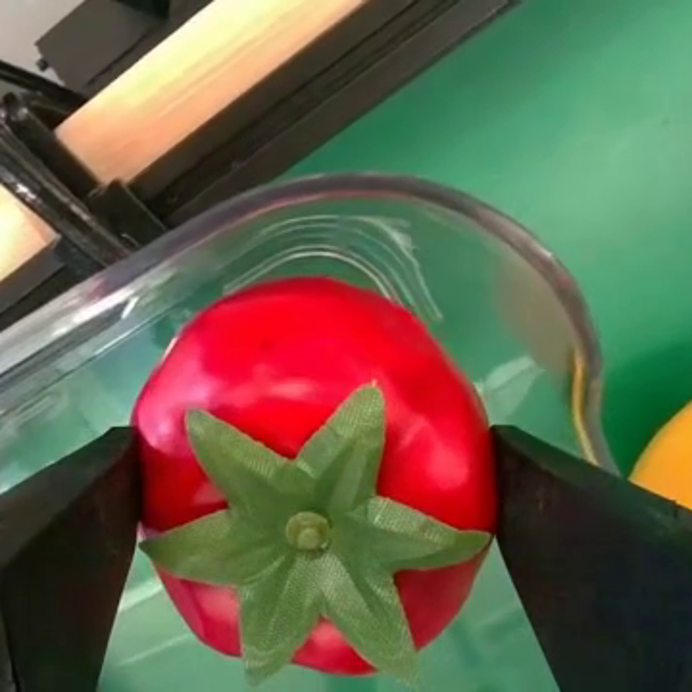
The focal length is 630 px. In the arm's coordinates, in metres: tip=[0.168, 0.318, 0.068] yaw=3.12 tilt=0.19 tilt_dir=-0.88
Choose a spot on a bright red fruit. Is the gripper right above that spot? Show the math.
Bright red fruit: at (314, 471)
Going straight down, the gripper lands at: (319, 460)
Gap right in the image: about 0.000 m
Gap up in the image: about 0.006 m
Image right, in the arm's axes = (cos(yaw), sin(yaw)) = (cos(3.12), sin(3.12)) = (-1.000, 0.022)
Image up, in the arm's axes = (-sin(yaw), cos(yaw)) = (-0.022, -1.000)
Move = gap right * image right + gap up * image up = 0.000 * (-1.000, 0.022) + 0.006 * (-0.022, -1.000) = (0.000, -0.006) m
New position = tip + move = (0.168, 0.318) + (0.000, -0.006) = (0.168, 0.312) m
Distance to move = sqrt(0.000^2 + (-0.006)^2) = 0.006 m
Lined up (within 0.02 m)? 0.006 < 0.02, so yes
